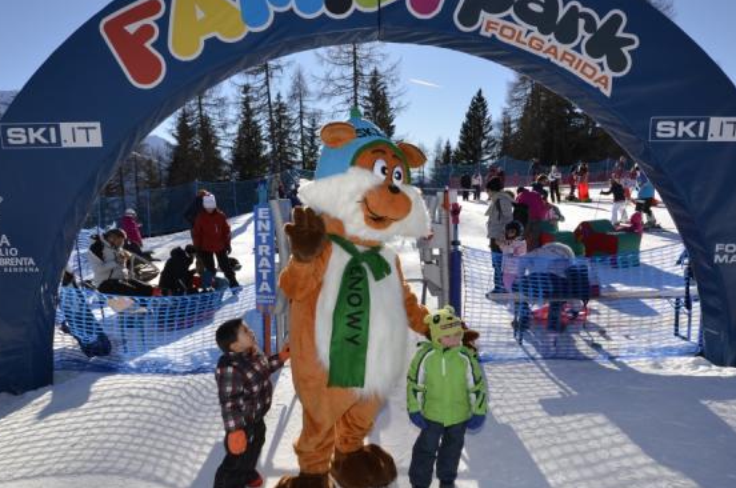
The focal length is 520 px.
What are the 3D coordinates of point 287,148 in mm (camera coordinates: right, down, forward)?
(-5486, -6447, 35361)

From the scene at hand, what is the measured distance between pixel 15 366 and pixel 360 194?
380cm

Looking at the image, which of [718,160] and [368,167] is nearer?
[368,167]

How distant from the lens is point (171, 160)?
35.0m

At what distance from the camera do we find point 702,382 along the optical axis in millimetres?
4598

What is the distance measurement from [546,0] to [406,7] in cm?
125

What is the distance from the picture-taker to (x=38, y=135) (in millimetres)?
4528

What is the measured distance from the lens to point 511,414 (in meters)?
4.13

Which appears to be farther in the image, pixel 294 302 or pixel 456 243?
pixel 456 243

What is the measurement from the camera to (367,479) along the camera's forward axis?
3.08 meters

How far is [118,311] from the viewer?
19.8ft

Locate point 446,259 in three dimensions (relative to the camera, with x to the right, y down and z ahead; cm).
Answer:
(66, 13, 437)

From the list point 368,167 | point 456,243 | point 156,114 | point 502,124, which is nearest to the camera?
point 368,167

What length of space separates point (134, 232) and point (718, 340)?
1052 centimetres

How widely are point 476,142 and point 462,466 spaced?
44699 mm

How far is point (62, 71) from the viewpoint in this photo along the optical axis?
4.52 meters

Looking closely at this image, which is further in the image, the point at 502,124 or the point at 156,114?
the point at 502,124

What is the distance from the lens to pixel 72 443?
3775 mm

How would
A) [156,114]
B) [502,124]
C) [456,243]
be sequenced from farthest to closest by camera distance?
1. [502,124]
2. [456,243]
3. [156,114]

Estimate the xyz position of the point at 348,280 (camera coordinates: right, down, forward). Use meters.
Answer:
(-0.11, 0.21, 2.92)

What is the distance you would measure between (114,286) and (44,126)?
9.56ft

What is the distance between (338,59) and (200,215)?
21.7 metres

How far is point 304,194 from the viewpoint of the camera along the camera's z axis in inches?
118
